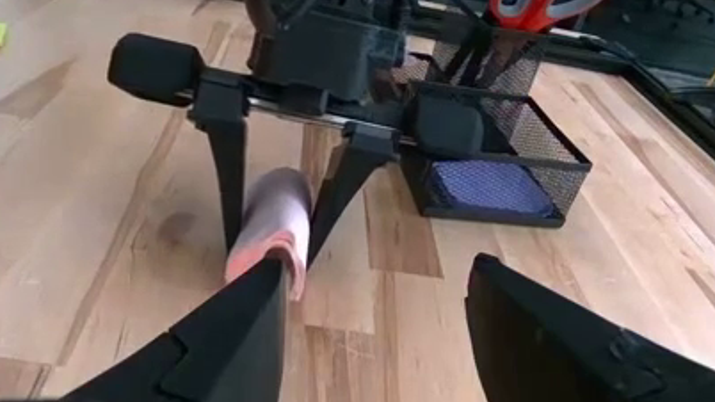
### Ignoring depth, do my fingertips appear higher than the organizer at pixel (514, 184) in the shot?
No.

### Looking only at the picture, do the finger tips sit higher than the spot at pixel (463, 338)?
Yes.

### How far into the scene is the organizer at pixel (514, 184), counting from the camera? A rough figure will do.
Around 16 inches.

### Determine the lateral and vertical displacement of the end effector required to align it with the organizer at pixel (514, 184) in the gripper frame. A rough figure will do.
Move 5 inches right and 3 inches down.

